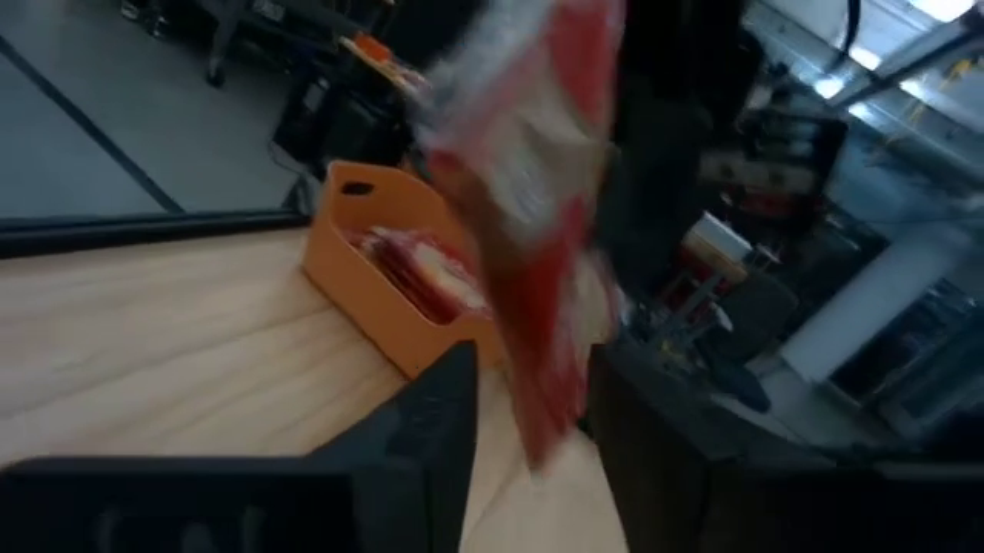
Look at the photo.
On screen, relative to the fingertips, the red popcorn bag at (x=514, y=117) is higher.
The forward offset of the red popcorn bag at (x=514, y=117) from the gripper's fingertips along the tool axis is 1 centimetre.
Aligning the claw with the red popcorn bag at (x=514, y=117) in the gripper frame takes 1 centimetre left and 5 centimetres up.
